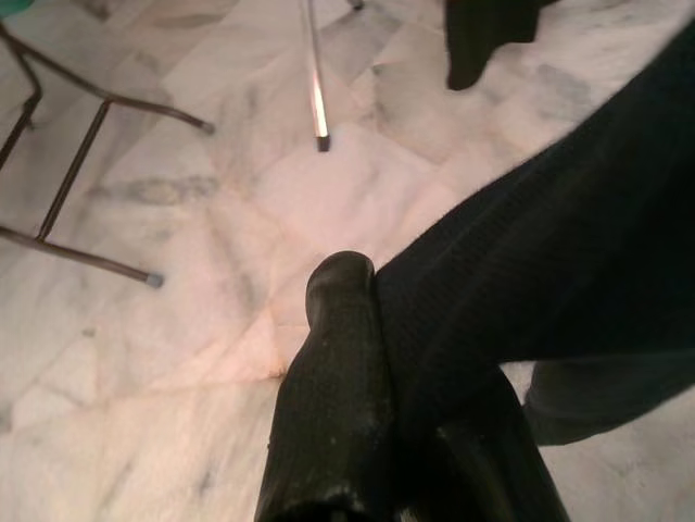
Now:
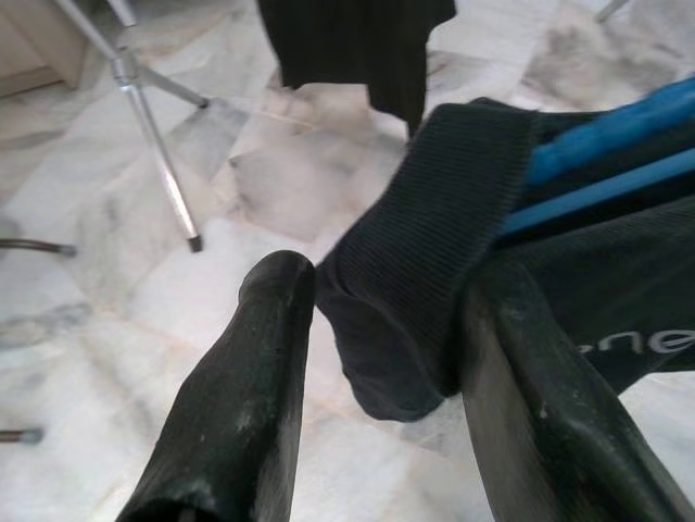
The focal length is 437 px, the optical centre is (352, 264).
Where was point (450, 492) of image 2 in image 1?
hidden
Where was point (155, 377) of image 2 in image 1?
[263, 258]
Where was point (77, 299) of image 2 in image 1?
[208, 173]
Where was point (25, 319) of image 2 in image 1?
[164, 181]
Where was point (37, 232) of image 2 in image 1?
[185, 106]
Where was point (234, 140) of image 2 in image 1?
[381, 47]
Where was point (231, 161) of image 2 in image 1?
[374, 68]
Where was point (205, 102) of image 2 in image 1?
[361, 4]
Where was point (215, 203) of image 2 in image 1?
[350, 108]
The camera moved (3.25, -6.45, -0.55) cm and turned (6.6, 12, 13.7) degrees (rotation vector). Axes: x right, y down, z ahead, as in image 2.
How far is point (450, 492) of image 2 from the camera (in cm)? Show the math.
In image 1: hidden, so can't triangulate
Estimated depth: about 65.9 cm
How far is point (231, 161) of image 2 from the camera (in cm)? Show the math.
In image 1: (374, 68)
Lens distortion: small
Without the rotation = (374, 68) rotated by (-6.6, -12, -13.7) degrees = (243, 133)
Disparity in y = 133 - 161 = -28 px
Pixels from centre = 133 - 264 = -131 px
Depth = (focal length * move down - pixels from centre * move ahead) / disparity = (437 * (-6.45) - (-131) * (-0.55)) / (-28) = (-2818.65 - 72.05) / (-28) = -2890.7 / (-28) = 103.2 cm
